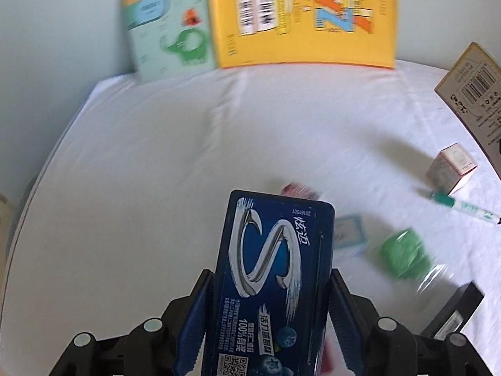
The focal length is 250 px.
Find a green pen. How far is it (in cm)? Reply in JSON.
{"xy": [464, 208], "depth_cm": 24.3}
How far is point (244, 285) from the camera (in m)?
0.108
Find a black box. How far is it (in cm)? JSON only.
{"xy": [455, 312], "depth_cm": 17.1}
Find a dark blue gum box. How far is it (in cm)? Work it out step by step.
Position in the image: (273, 290)
Opposite edges: (213, 288), (323, 302)
Span in the image = sqrt((323 - 213)^2 + (302 - 288)^2) = 111 px
Physical span: about 4.9 cm
Distance = focal length * physical span / span in the image = 250 * 4.9 / 111 = 11.0 cm
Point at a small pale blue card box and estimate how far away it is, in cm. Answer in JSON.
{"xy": [347, 235], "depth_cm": 21.7}
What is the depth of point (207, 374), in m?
0.092
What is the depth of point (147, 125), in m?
0.347
